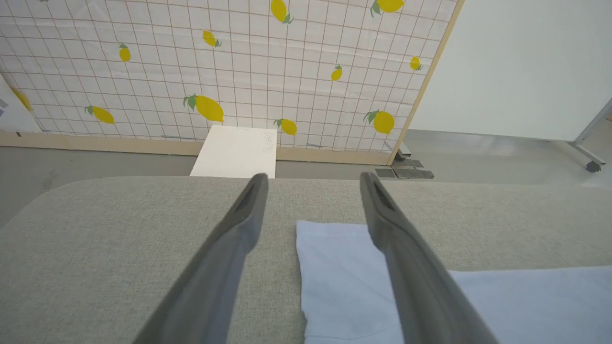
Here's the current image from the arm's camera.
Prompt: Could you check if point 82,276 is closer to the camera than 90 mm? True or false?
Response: false

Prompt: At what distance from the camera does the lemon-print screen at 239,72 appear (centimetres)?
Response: approx. 68.5 cm

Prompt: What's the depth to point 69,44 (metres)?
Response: approx. 0.595 m

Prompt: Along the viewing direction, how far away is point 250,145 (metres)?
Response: approx. 0.743 m

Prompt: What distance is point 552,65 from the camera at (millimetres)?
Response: approx. 921 mm

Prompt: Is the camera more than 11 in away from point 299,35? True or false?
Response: true

